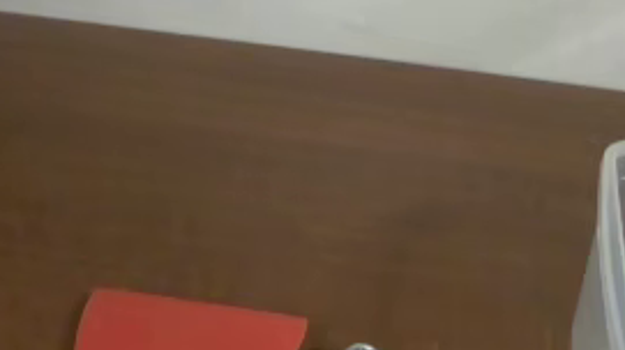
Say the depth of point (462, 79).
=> 605 millimeters
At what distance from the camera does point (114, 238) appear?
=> 398 millimeters
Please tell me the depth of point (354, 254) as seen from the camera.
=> 402 millimeters
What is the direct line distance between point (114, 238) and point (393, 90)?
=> 263 millimeters
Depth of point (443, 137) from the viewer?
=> 519 millimeters
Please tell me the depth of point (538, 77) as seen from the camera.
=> 614 millimeters
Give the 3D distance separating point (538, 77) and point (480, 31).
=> 64 millimeters
